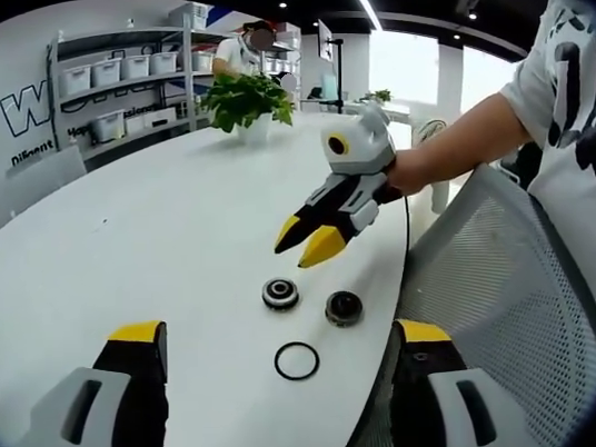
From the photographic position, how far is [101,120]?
57.88 inches

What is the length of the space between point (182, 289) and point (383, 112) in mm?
334

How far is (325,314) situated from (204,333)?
14.2cm

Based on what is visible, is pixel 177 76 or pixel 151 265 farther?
pixel 177 76

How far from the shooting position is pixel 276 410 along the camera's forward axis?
16.6cm

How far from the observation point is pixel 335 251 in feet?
0.753

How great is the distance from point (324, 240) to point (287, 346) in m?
0.120

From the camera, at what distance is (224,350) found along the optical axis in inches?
8.57

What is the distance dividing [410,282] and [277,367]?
0.233m

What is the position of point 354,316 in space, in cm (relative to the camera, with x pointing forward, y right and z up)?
(24.2, 6.2, -10.3)

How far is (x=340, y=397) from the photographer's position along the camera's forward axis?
0.583 feet

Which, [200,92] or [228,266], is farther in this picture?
[200,92]

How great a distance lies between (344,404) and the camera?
0.562 ft

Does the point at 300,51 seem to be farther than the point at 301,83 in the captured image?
No

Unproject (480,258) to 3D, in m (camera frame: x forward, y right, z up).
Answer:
(0.209, 0.210, -0.041)

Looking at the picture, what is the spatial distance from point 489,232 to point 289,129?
109.7 cm

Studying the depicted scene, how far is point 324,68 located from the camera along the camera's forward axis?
4.376 metres

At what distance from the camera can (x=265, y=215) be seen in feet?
1.474

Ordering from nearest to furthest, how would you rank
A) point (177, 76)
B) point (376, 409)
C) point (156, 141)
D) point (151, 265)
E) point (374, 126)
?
point (376, 409), point (374, 126), point (151, 265), point (177, 76), point (156, 141)

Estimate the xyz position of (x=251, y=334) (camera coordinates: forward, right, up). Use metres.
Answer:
(0.238, -0.050, -0.123)

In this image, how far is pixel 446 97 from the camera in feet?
12.522

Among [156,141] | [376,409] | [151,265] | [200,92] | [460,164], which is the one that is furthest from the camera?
[200,92]

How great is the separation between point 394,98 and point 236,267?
537.7 centimetres
